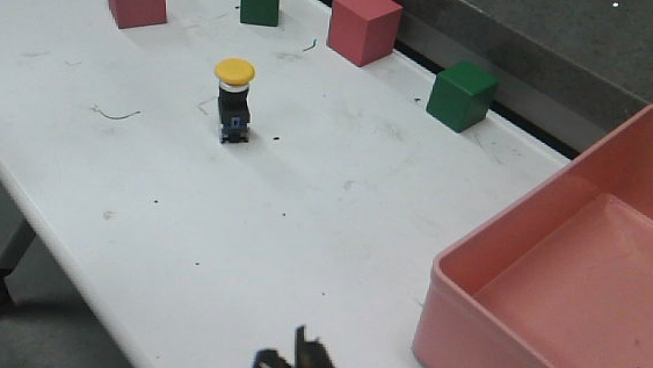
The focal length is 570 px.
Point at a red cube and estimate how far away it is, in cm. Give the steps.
Location: (363, 24)
Opposite edges: (331, 20), (396, 33)
Size in the image = √((396 − 331)² + (33 − 20)²) = 66 px
True size ≈ 7.9 cm
Depth = focal length × true size ÷ size in the image = 570 × 7.9 ÷ 66 = 68.2 cm
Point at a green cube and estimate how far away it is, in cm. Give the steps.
Location: (464, 88)
Opposite edges: (447, 124), (476, 65)
Size in the image = √((476 − 447)² + (124 − 65)²) = 66 px
True size ≈ 6.9 cm
Depth = focal length × true size ÷ size in the image = 570 × 6.9 ÷ 66 = 59.6 cm
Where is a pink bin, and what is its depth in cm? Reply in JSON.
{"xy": [536, 329], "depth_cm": 46.1}
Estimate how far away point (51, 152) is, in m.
0.552
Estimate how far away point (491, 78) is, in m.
0.608
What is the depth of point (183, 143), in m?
0.577
